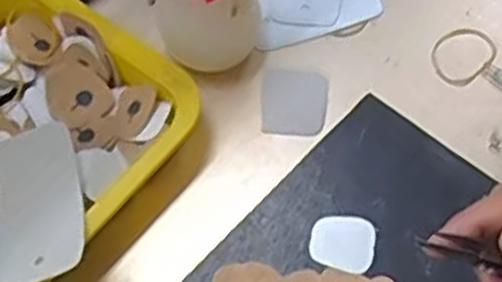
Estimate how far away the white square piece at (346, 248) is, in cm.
46.6
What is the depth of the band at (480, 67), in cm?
57.0
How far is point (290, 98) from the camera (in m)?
0.543
